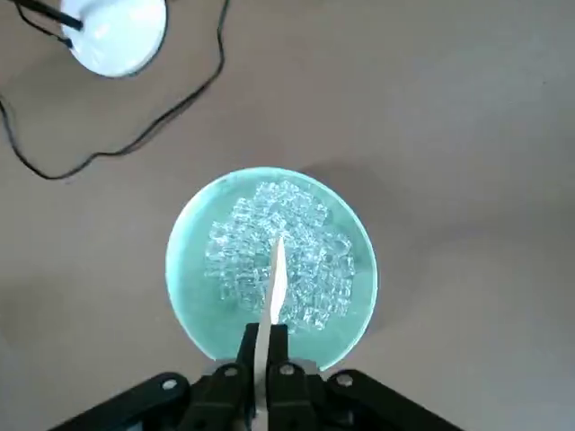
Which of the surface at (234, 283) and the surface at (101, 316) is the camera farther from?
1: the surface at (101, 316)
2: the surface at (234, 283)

1

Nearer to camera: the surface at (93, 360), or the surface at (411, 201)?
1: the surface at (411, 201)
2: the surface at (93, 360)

1

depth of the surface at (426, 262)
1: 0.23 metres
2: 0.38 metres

2

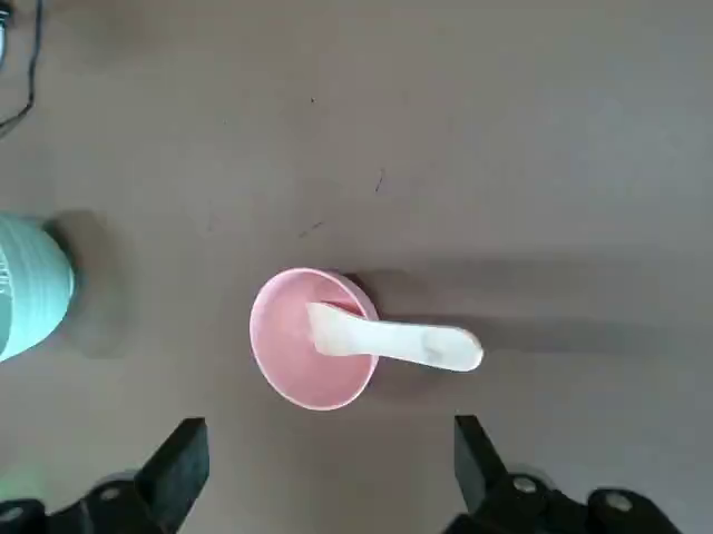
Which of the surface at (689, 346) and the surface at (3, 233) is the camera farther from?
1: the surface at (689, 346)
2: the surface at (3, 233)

2

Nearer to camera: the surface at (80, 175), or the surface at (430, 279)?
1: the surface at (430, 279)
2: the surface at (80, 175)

1

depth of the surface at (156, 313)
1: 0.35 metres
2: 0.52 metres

2

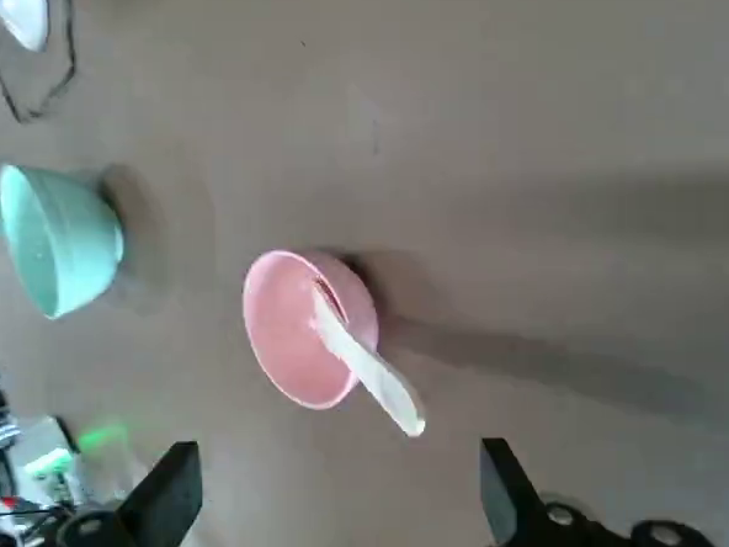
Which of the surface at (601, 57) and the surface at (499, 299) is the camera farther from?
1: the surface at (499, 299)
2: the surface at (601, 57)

1

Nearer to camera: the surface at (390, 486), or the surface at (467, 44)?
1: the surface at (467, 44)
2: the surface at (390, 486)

1

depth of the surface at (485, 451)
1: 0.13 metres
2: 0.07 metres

1

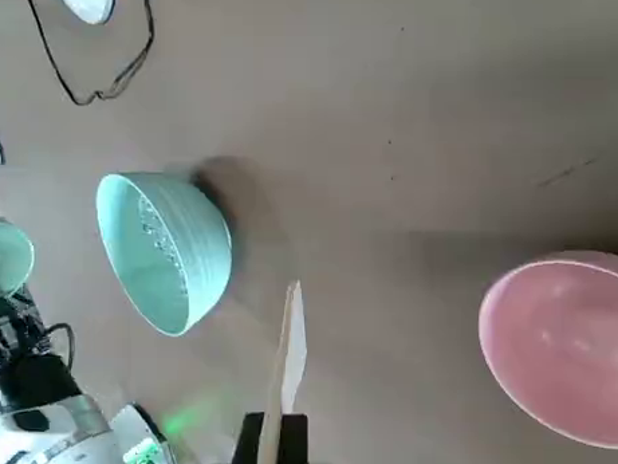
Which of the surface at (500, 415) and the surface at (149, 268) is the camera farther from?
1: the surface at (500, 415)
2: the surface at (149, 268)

2

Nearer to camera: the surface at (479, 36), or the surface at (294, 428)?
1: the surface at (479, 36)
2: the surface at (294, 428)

2

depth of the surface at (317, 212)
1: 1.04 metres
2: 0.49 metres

2

